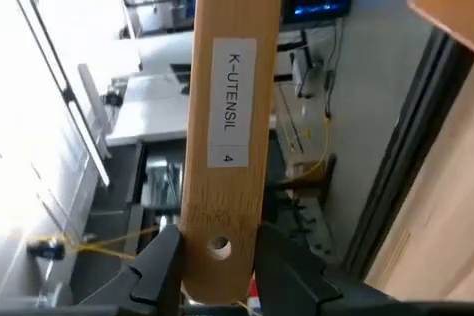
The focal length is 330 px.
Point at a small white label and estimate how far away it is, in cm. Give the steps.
Pixel: (235, 50)
Opposite edges: (227, 166), (235, 39)
Size in pixels = sqrt((235 - 227)^2 + (166 - 39)^2) = 127 px
Actual size: about 3.4 cm
Depth = focal length * actual size / size in pixels = 330 * 3.4 / 127 = 8.8 cm
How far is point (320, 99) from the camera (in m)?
3.01
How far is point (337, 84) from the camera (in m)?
2.63
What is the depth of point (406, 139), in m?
0.32
